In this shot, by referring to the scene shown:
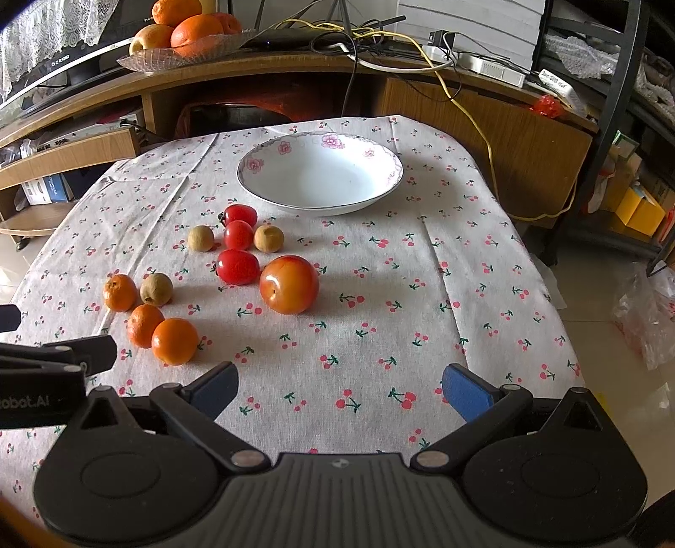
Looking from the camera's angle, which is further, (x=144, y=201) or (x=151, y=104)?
(x=151, y=104)

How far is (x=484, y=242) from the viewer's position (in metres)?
0.289

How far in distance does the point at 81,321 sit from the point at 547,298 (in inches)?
16.54

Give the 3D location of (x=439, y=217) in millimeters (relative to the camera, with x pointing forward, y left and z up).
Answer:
(311, -104, 78)

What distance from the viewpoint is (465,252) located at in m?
0.277

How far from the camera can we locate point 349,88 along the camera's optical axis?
0.390 meters

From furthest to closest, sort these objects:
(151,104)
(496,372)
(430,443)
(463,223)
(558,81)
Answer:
(558,81)
(151,104)
(463,223)
(496,372)
(430,443)

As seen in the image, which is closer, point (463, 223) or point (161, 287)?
point (161, 287)

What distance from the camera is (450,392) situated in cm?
11.9

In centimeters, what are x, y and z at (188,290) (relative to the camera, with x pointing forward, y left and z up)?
(23.6, 12.3, 0.2)

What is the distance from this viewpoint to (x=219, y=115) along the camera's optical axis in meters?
0.470

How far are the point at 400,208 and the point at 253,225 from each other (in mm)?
151

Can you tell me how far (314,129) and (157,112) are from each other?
0.279 metres

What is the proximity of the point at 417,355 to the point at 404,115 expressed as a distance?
398 millimetres

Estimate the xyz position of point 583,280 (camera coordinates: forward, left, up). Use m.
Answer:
(0.646, -0.642, 0.031)

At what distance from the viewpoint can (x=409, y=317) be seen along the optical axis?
229 millimetres

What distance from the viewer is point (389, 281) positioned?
9.89 inches

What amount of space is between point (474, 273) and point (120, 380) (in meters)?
0.298

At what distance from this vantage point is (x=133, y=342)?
19.0cm

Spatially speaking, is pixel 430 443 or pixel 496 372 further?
pixel 496 372

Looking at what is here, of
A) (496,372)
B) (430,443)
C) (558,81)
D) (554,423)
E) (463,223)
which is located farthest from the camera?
(558,81)

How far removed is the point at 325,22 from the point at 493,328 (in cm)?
65.4

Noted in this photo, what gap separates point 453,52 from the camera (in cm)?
43.9
